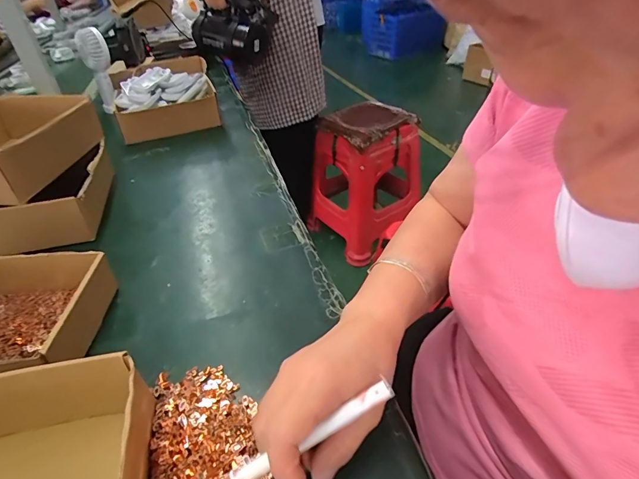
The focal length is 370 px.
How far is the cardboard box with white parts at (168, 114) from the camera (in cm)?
78.8
